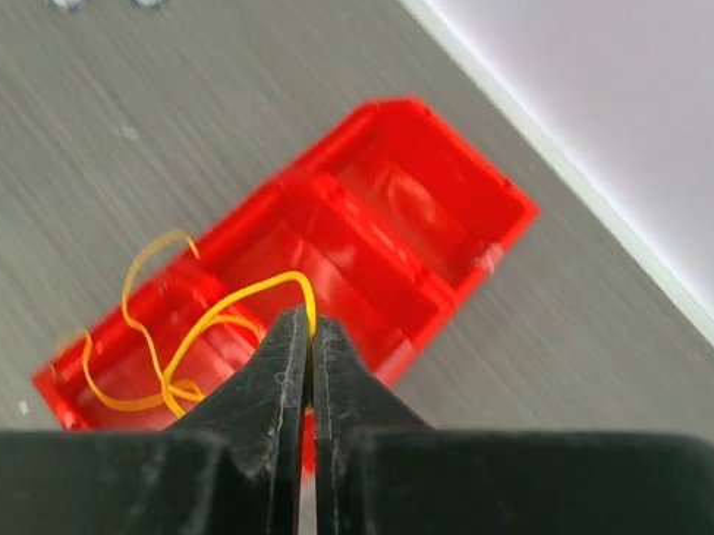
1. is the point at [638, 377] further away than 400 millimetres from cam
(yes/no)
Yes
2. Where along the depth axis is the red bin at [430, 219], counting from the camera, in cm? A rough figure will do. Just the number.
58
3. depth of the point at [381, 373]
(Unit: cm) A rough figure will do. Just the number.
44
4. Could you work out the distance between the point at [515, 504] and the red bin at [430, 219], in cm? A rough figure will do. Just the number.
55
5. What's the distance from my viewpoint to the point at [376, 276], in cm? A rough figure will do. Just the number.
50
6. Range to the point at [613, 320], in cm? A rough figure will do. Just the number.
60
